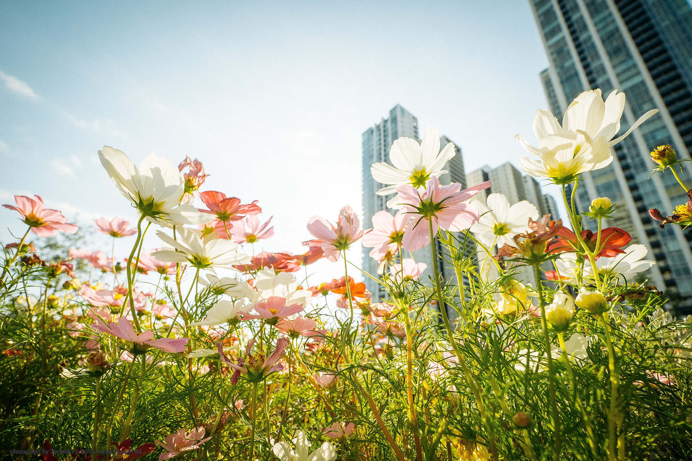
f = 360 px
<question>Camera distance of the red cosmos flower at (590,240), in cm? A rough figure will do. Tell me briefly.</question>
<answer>The depth of the red cosmos flower at (590,240) is 26 centimetres.</answer>
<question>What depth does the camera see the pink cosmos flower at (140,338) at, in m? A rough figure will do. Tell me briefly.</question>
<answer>The pink cosmos flower at (140,338) appears at a camera distance of 0.23 metres.</answer>
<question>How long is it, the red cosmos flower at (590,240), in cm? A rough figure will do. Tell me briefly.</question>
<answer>The longest side of the red cosmos flower at (590,240) is approximately 6 centimetres.</answer>
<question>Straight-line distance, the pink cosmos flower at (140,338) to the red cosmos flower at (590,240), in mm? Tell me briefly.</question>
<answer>The pink cosmos flower at (140,338) and the red cosmos flower at (590,240) are 317 millimetres apart.</answer>
